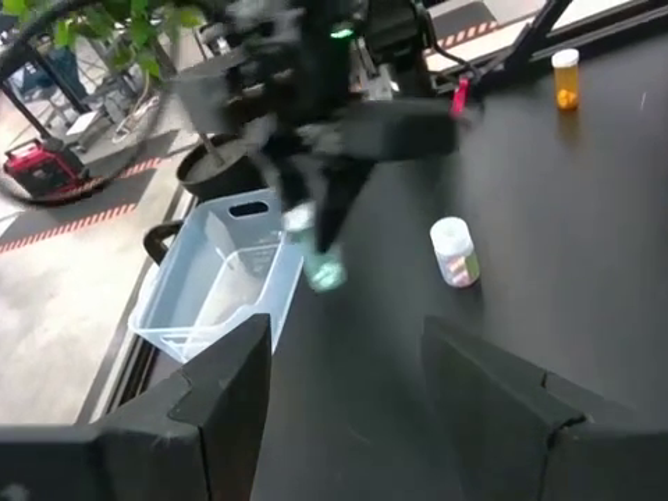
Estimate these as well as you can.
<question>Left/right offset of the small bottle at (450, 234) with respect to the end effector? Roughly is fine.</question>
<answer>4 inches right.</answer>
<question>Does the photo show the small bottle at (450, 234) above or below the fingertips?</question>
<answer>Above.</answer>
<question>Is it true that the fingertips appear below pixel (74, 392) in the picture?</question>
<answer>No.</answer>
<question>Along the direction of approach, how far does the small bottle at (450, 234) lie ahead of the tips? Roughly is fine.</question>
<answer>About 11 inches.</answer>
